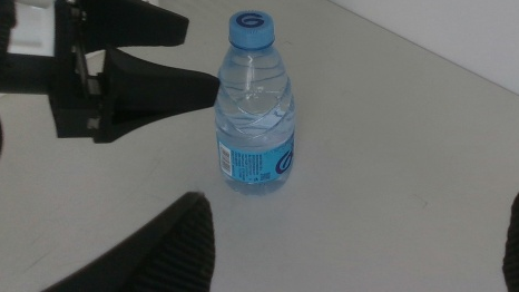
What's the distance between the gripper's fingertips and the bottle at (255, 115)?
25.6 centimeters
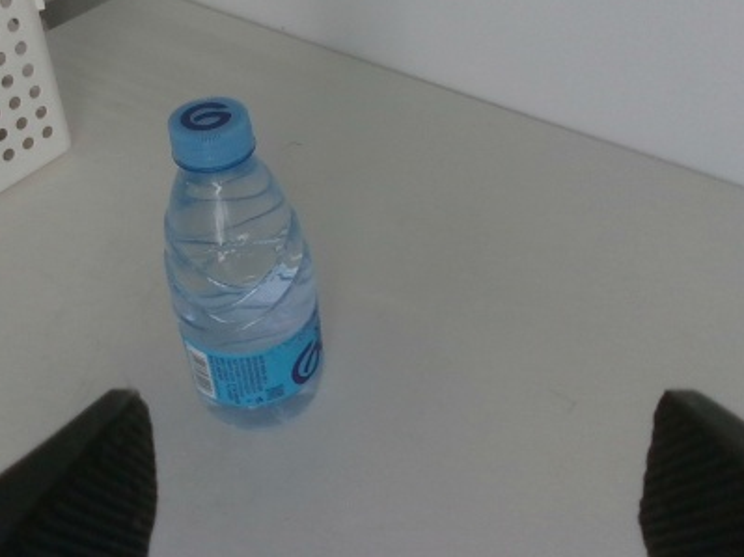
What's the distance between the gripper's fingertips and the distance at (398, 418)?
29.1 centimeters
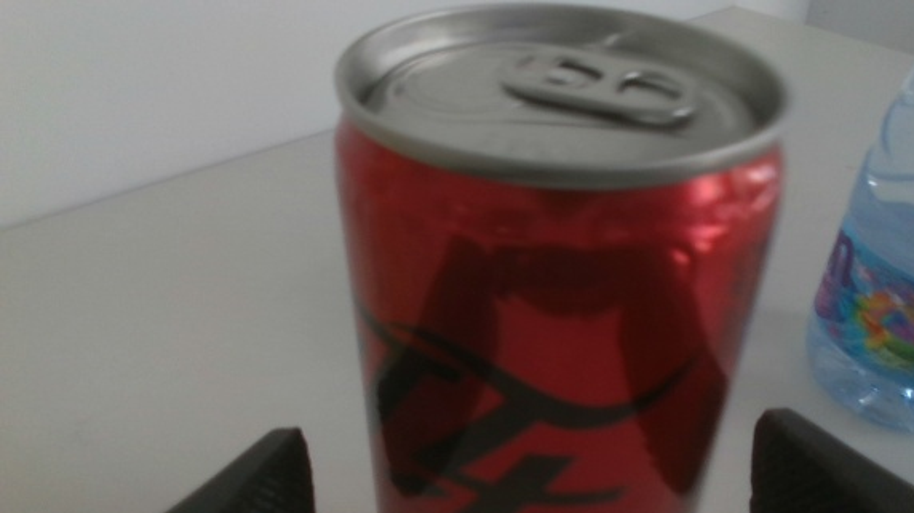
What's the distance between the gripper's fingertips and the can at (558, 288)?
3.5 centimeters
